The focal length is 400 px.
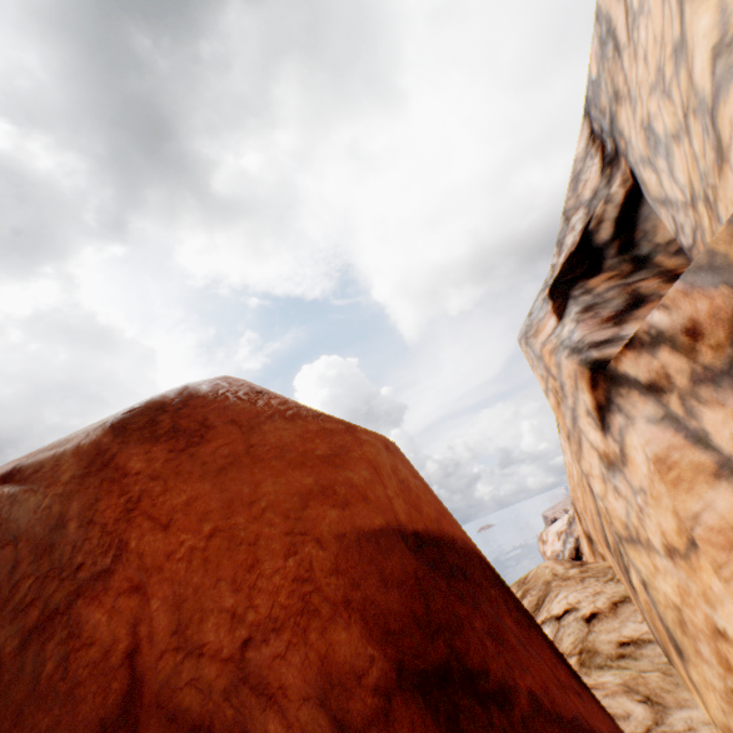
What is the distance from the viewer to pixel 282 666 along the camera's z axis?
1307 millimetres

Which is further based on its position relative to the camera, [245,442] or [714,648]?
[714,648]

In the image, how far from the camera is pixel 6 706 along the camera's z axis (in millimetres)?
1479

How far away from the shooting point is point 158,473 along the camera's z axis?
1923mm

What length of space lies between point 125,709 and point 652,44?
10110 millimetres

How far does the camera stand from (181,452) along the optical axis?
2011mm

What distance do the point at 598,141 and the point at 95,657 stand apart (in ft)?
48.2

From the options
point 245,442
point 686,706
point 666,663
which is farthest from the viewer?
point 666,663

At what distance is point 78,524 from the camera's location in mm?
1856

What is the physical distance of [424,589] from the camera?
4.90 ft

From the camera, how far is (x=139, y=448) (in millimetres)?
2058

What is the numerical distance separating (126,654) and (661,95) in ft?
31.2

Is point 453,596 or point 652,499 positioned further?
point 652,499

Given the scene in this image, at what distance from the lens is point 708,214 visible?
608cm

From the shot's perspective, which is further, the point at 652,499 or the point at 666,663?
the point at 666,663

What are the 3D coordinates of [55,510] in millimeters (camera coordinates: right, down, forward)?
(-1519, 704, 1938)

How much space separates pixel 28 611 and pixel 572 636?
13.6 meters

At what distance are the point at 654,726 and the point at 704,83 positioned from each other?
32.0 ft

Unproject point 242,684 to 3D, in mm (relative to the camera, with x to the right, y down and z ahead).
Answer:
(-406, 1031, 1312)

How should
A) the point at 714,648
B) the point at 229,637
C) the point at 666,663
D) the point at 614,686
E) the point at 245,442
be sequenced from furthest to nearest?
the point at 666,663 → the point at 614,686 → the point at 714,648 → the point at 245,442 → the point at 229,637

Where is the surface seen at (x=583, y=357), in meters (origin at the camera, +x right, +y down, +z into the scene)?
(4.22, -0.19, 7.90)

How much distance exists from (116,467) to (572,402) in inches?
351

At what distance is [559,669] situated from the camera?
1523 millimetres
